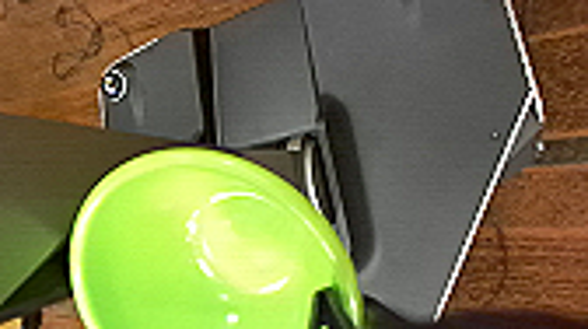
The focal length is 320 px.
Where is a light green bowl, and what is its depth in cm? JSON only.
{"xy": [208, 250], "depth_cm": 14.4}
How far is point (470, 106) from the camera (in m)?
0.35
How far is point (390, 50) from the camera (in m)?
0.39
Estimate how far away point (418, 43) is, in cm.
37.8
